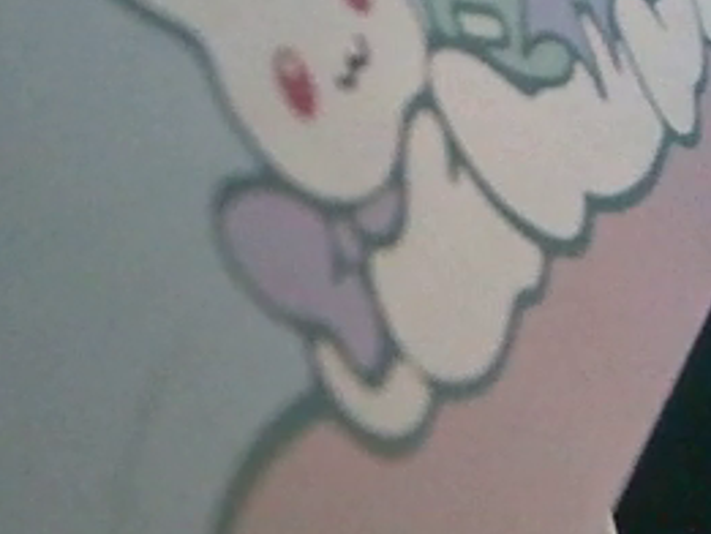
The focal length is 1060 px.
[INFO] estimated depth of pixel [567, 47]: 7.3 cm
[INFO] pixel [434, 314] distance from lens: 5.8 cm
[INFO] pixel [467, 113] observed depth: 6.3 cm
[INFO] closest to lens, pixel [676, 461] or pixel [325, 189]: Pixel [325, 189]
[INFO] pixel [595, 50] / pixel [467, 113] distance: 1.7 cm
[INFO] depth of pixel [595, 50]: 7.5 cm
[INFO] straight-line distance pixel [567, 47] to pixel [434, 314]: 2.5 cm
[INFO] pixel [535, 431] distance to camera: 6.4 cm
